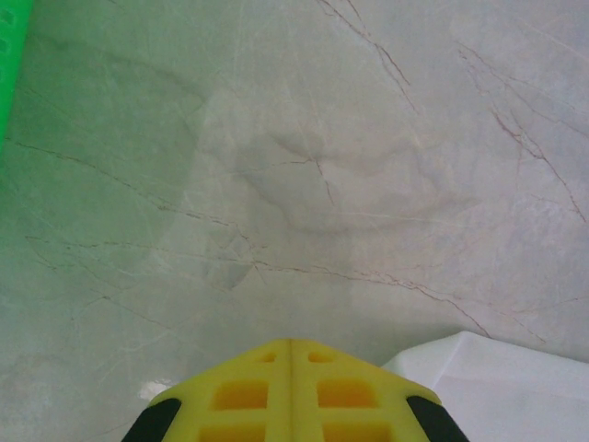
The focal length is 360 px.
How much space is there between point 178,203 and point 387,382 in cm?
8.5

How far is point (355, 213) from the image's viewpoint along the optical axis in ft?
0.404

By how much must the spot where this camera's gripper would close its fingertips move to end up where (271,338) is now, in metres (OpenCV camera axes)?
(-0.007, 0.006, 0.036)

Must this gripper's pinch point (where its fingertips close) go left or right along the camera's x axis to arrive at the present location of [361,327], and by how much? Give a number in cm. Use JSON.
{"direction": "right", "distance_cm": 2.5}

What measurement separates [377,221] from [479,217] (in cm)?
3.6

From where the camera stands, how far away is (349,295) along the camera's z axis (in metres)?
0.127

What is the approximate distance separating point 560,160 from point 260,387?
123 mm

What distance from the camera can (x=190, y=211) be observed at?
0.121 meters

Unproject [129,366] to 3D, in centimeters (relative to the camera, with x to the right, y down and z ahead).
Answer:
(-5.7, 5.2, 12.9)

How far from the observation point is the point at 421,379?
0.132 m

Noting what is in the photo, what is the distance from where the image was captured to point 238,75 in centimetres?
11.5

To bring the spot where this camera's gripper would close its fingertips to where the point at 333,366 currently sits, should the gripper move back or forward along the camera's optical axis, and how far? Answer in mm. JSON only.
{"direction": "back", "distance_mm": 19}

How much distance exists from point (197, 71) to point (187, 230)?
52mm

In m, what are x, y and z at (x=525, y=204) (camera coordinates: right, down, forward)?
(0.082, -0.006, 0.124)

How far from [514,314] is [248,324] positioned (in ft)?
0.316

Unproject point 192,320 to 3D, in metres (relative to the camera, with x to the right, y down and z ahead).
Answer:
(-0.034, 0.035, 0.127)

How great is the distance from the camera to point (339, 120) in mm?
118

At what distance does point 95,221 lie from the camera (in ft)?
0.397

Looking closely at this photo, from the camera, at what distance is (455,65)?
117 millimetres

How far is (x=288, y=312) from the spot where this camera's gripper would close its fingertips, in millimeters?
35

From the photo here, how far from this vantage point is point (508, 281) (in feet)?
0.420
